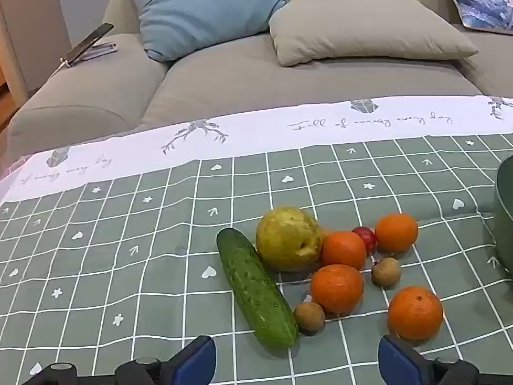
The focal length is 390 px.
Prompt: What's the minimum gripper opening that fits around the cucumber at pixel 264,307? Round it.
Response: ~4 centimeters

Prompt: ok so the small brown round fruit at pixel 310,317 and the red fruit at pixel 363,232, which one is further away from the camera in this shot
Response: The red fruit

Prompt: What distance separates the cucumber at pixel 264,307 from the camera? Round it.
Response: ~31 centimeters

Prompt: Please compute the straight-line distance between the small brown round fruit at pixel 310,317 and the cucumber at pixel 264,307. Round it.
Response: ~4 centimeters

